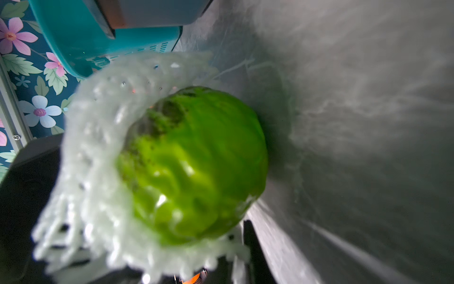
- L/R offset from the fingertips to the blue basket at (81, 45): Left by 12.8 cm
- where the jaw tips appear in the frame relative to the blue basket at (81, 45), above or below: Below
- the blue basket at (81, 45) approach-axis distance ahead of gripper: 8.5 cm
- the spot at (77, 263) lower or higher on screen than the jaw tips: Lower
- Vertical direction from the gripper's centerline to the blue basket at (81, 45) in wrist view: Up
